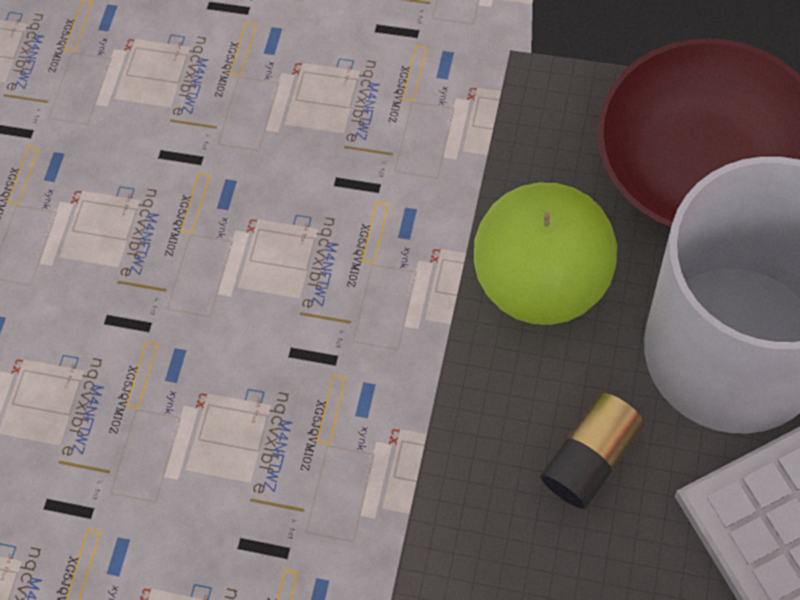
Along the camera's viewing axis, the bowl at (695, 119) is 0.69 m out.
The range from the camera to the battery at (592, 450) is 0.60 m.
Between the surface at (541, 147) and the surface at (446, 303), the one lying at greater depth is the surface at (446, 303).
The vector from the surface at (560, 254) to the bowl at (695, 119) has a length of 0.14 m.
In camera coordinates, the surface at (32, 33) has a depth of 1.89 m.
Relative to the surface at (560, 254), the surface at (207, 140) is further back by 1.19 m.
The camera is separated from the surface at (13, 385) by 1.67 m.
The distance from the camera to the surface at (354, 364) is 1.64 m.
